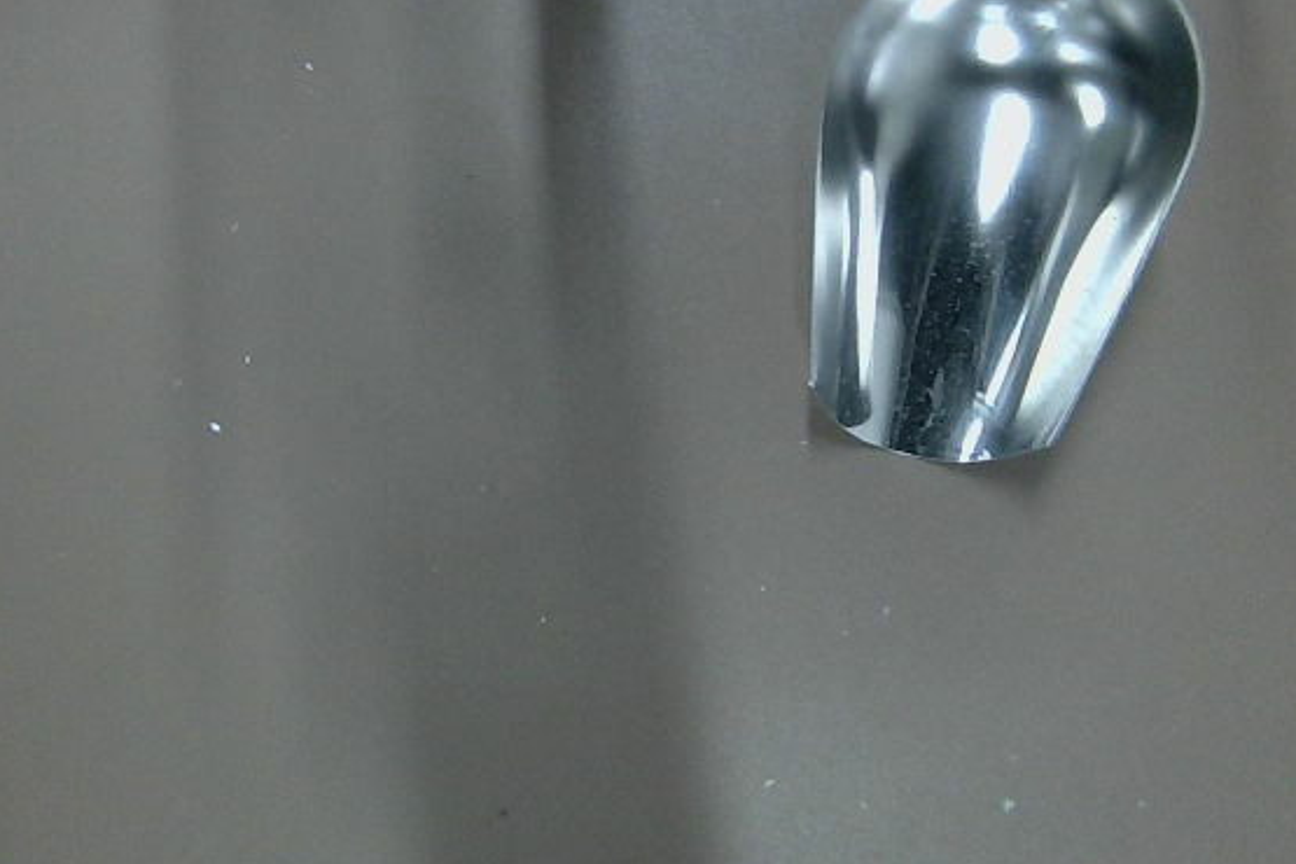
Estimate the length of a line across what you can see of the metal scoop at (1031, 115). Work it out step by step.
Physical span ≈ 9.6 cm
Opposite edges: (835, 72), (1191, 151)
Apparent span = √((1191 - 835)² + (151 - 72)²) = 365 px
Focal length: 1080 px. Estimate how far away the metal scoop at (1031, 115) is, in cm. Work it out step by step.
Distance = focal length · physical span / apparent span = 1080 · 9.6 / 365 = 28.4 cm
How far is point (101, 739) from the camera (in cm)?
33.7
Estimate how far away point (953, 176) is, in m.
0.302
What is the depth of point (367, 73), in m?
0.347
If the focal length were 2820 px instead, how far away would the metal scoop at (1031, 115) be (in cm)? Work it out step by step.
Distance = focal length · physical span / apparent span = 2820 · 9.6 / 365 = 74.2 cm
